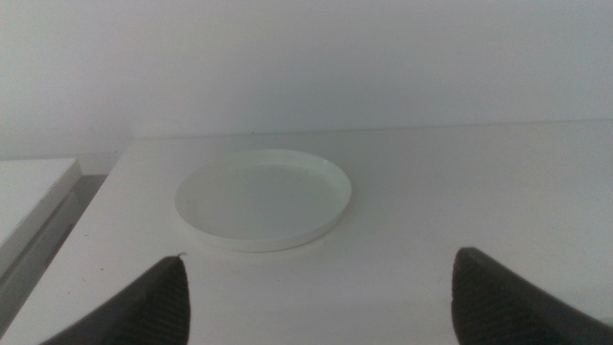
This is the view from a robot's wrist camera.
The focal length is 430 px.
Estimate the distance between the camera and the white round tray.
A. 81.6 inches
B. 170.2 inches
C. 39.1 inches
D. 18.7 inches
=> D. 18.7 inches
